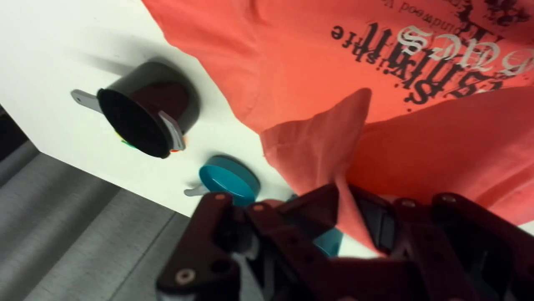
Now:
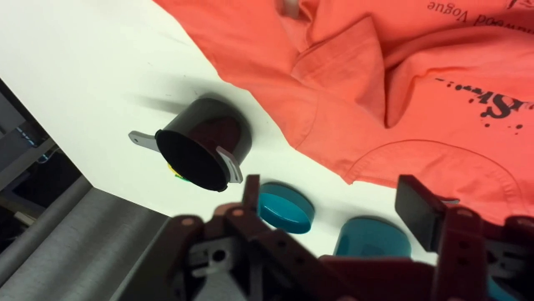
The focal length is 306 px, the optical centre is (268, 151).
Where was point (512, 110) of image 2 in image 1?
[429, 97]
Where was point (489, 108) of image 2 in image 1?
[411, 93]
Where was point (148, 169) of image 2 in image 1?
[97, 135]
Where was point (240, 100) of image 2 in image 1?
[187, 67]
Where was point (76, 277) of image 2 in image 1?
[16, 244]
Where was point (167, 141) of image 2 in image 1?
[109, 101]
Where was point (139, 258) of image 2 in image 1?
[86, 228]
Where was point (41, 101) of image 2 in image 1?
out of view
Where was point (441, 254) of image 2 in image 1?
on the gripper
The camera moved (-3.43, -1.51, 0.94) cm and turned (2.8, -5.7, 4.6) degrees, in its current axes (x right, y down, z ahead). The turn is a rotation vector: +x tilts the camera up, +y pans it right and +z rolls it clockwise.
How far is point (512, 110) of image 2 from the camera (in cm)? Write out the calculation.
In image 1: (429, 97)
Lens distortion: small
Corrected for the turn = (429, 97) rotated by (-2.8, 5.7, -4.6) degrees = (464, 95)
Parallax in x = 464 - 512 = -48 px
Pixels from centre = 464 - 268 = 196 px
Depth = (focal length * move right - pixels from centre * move ahead) / parallax = (306 * (-3.43) - 196 * 0.94) / (-48) = (-1049.58 - 184.24) / (-48) = -1233.82 / (-48) = 25.7 cm
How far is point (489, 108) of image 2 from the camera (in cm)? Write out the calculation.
In image 1: (411, 93)
Lens distortion: small
Corrected for the turn = (411, 93) rotated by (-2.8, 5.7, -4.6) degrees = (444, 93)
Parallax in x = 444 - 489 = -45 px
Pixels from centre = 444 - 268 = 176 px
Depth = (focal length * move right - pixels from centre * move ahead) / parallax = (306 * (-3.43) - 176 * 0.94) / (-45) = (-1049.58 - 165.44) / (-45) = -1215.02 / (-45) = 27.0 cm
